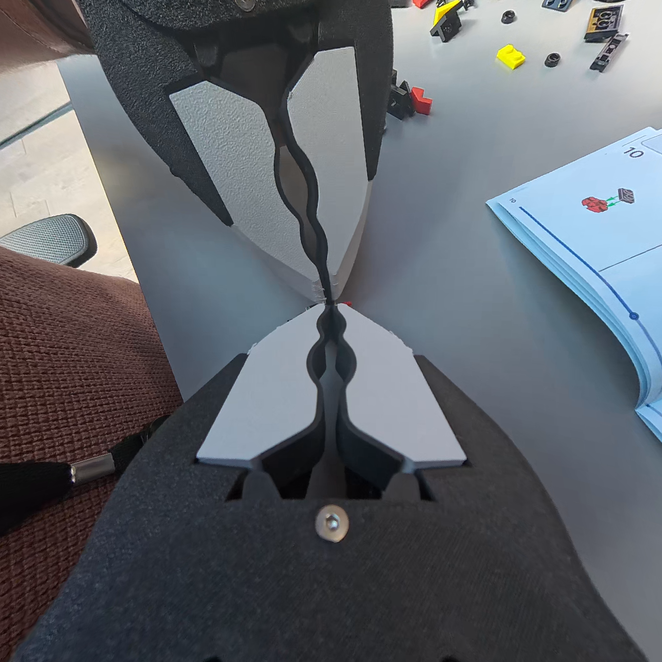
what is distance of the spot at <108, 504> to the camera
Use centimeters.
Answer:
5.5 centimeters
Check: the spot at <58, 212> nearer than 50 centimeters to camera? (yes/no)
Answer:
no
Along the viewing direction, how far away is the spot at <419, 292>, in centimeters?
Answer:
15.6 centimeters
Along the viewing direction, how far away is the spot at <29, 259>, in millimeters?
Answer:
165 millimeters
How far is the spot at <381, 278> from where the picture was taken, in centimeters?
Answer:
16.1 centimeters
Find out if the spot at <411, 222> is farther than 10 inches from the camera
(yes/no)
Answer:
no
